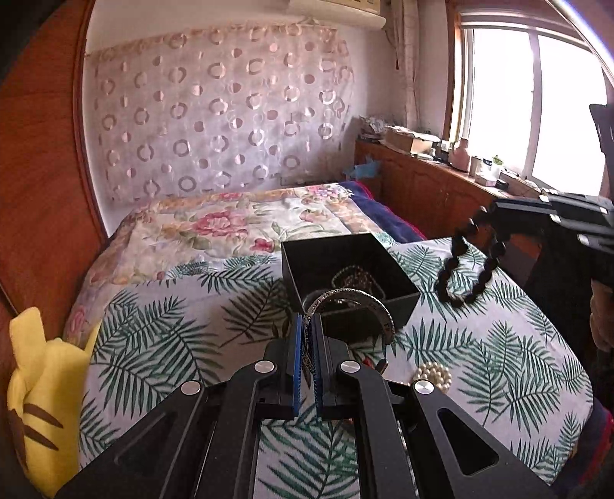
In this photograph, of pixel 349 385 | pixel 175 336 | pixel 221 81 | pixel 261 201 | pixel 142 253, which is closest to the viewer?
pixel 349 385

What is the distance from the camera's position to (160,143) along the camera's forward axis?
1519 millimetres

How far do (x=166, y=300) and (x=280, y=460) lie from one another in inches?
9.63

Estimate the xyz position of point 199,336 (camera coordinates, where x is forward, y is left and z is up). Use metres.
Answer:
(0.236, 0.123, -0.098)

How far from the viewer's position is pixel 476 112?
1355 millimetres

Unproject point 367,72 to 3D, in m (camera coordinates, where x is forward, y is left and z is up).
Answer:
(1.749, -0.572, 1.696)

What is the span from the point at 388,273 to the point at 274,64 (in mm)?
2008

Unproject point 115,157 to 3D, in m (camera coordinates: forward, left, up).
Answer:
(1.387, 1.599, 0.796)

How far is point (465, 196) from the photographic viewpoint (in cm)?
118.0

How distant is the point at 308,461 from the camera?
134 mm

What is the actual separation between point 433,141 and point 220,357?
199.1 cm

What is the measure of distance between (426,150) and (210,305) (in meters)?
1.88

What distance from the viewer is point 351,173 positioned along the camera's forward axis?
1.87 meters

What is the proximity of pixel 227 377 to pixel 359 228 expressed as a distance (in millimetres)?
922

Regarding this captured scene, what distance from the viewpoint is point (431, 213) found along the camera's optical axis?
147.6 centimetres

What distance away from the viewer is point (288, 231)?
100.5 cm

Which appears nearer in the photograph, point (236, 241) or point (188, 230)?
point (236, 241)

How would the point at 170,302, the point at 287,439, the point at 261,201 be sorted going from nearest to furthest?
the point at 287,439 < the point at 170,302 < the point at 261,201

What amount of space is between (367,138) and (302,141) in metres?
0.62

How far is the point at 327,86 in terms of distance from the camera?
172.5cm

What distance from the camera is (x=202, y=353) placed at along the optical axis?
0.22 metres

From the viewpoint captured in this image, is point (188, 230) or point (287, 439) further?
point (188, 230)
